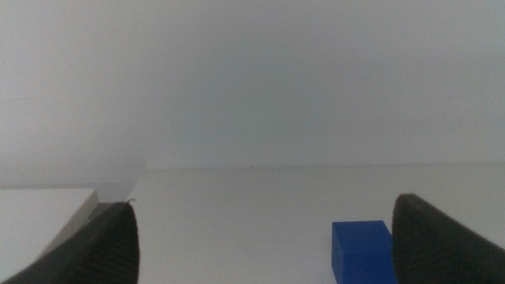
Query: How far do I shift left or right to line up with the blue cube?
A) 98 mm to the left
B) 98 mm to the right
Result: B
Query: The blue cube: still ahead of the fingertips after they advance 110 mm in the direction they face?
A) No
B) Yes
Result: B
Query: For alignment with the blue cube, how much vertical motion in the tool frame does the gripper need?
A) 163 mm down
B) 163 mm up
Result: A
